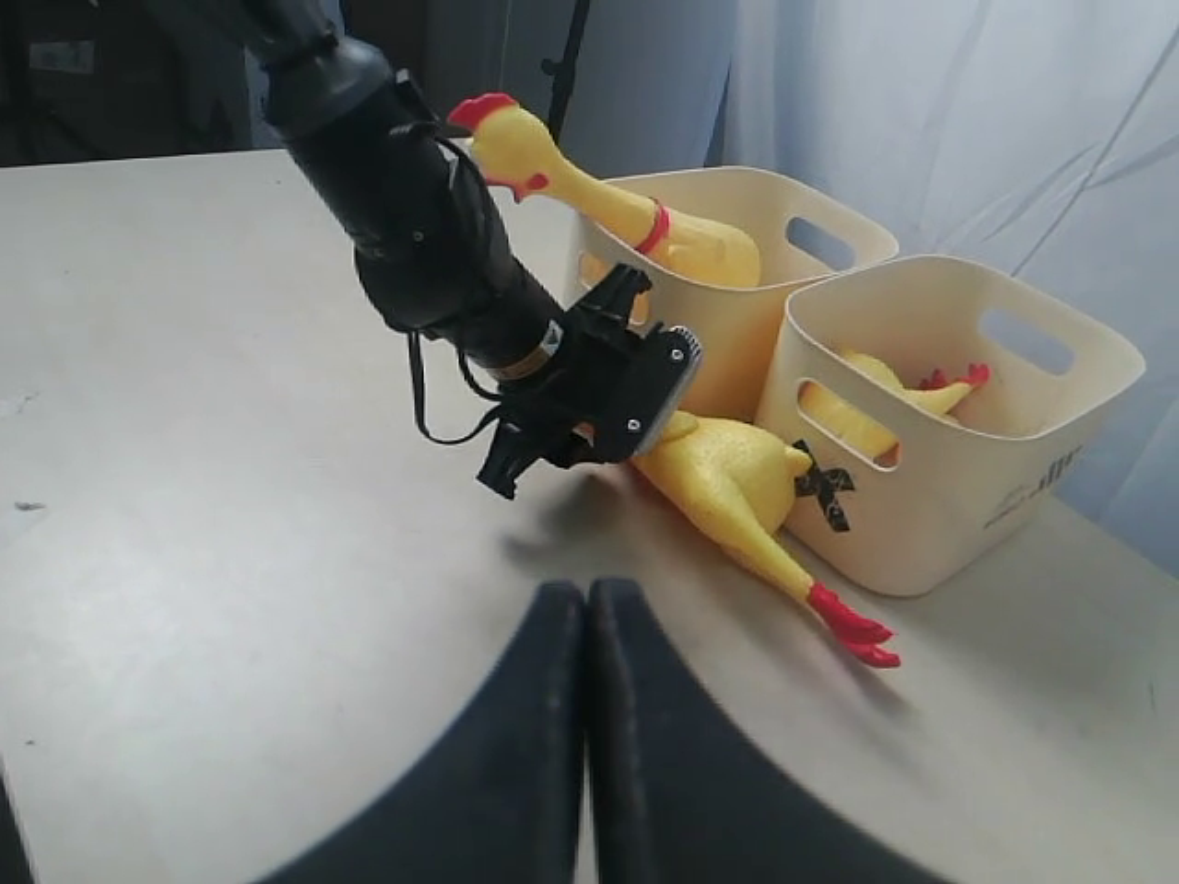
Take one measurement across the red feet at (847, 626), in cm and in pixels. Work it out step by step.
Actual span ≈ 6.2 cm
Edge pixels: (808, 600), (899, 661)
Apparent span = √((899 - 808)² + (661 - 600)²) = 110 px
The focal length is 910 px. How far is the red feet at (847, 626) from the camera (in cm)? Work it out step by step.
Depth = focal length · actual span / apparent span = 910 · 6.2 / 110 = 51.3 cm
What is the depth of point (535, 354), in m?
0.47
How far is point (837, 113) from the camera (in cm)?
98.7
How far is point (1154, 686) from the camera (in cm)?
56.4
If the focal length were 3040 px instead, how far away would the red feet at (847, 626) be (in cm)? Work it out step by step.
Depth = focal length · actual span / apparent span = 3040 · 6.2 / 110 = 171.3 cm
